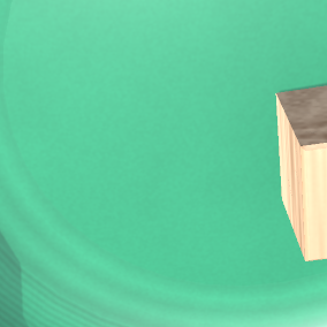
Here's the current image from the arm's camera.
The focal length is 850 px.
Q: How far off is the bowl at (55,191) from whoever took this picture?
A: 145 millimetres.
Q: At what distance from the camera does the surface at (301,71) appear?
A: 138 millimetres.
Q: Guess how far the surface at (99,108) is from the lens.
A: 138 millimetres.
Q: Depth-wise, which is further back, the surface at (147,86) or the surface at (141,326)?
A: The surface at (141,326).
